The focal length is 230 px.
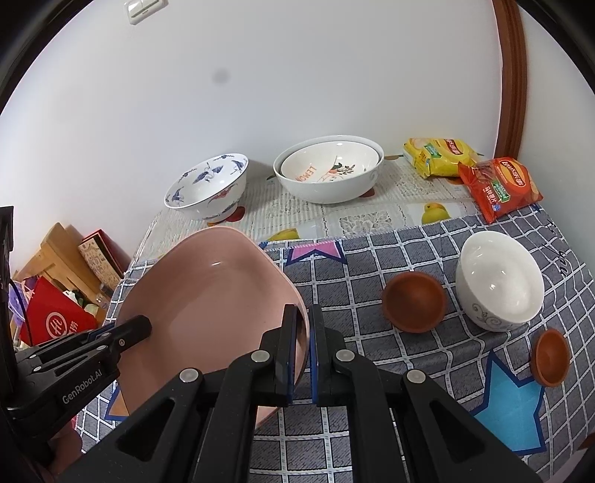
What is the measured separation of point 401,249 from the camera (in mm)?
293

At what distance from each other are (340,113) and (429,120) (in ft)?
0.722

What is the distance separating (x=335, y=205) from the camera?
38.2 cm

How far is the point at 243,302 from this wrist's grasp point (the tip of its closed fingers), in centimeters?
4.5

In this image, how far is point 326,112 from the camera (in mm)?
410

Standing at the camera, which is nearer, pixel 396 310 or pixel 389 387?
pixel 389 387

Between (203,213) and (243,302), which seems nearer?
(243,302)

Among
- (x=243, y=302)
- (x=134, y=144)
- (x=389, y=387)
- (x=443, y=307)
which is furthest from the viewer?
(x=134, y=144)

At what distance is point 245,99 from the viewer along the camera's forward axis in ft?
1.238

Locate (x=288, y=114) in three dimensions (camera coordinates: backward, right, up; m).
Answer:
(-0.410, -0.029, 0.284)

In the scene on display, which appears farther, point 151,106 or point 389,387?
point 151,106

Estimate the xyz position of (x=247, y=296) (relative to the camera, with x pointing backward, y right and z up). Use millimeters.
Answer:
(-150, -37, -29)

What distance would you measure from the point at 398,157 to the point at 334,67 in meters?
0.249

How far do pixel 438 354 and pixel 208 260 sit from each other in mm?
231

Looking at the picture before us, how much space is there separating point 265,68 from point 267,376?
48.3cm

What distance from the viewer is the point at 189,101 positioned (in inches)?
14.15

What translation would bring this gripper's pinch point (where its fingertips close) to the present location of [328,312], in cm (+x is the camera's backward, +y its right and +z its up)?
(-12.5, 2.8, -3.1)

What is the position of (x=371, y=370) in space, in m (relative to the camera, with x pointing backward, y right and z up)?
(-0.067, 0.023, -0.039)

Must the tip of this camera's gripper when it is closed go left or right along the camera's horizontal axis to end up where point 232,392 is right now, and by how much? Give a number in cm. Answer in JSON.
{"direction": "left", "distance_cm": 2.2}

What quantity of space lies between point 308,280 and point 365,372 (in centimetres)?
22.3

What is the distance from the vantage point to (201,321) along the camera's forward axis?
5.92 inches

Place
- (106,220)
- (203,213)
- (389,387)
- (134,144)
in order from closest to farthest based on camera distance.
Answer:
(389,387), (203,213), (134,144), (106,220)

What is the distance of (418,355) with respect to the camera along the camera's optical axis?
19.4cm

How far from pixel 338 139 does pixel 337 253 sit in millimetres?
271

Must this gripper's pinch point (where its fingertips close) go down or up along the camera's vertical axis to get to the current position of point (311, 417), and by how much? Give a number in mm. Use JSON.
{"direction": "down", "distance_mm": 122}

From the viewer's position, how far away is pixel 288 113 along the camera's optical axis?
0.409 meters

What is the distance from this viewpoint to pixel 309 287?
0.926ft
